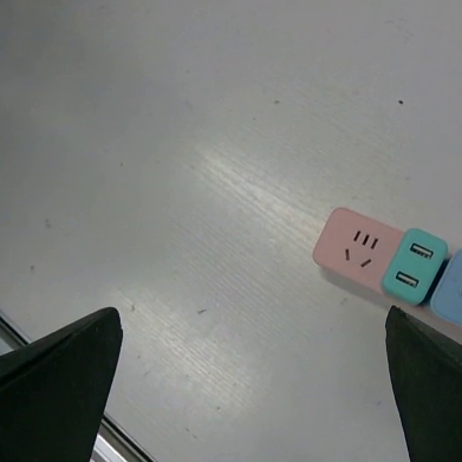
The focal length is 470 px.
### With the camera's leftward direction counted as positive, is the sideways correction the gripper needs to line up with the pink power strip positive or negative?
[a] negative
[b] positive
[a]

### Should a rope on the teal plug be pulled rightwards to centre it in the frame?
[a] yes
[b] no
[b]

### Suppose the picture is shown in a mirror. Does the teal plug then appear on the left?
[a] no
[b] yes
[b]

